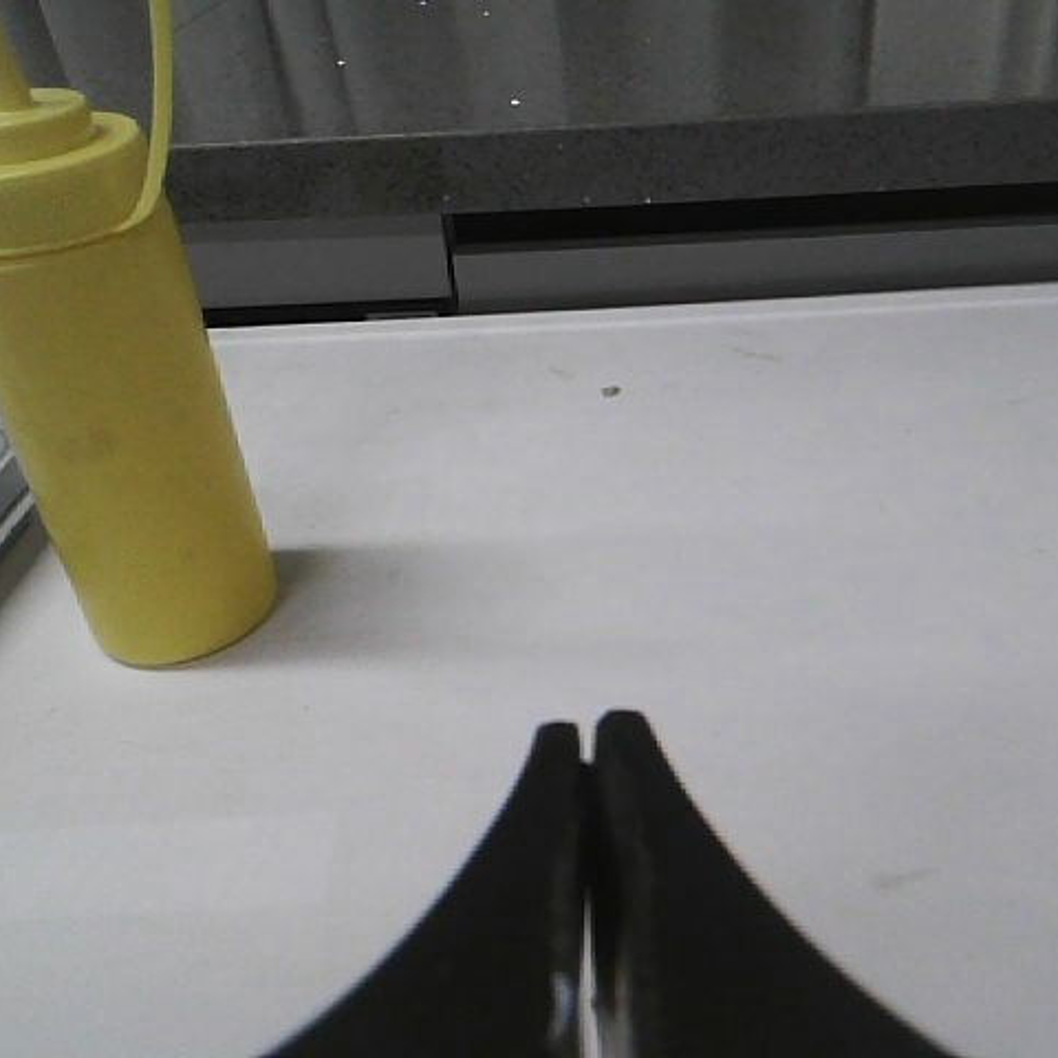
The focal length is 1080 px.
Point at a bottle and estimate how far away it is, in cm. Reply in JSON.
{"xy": [51, 236], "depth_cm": 27.2}
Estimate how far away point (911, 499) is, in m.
0.41
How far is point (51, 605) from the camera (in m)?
0.39
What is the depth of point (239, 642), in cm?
36.5
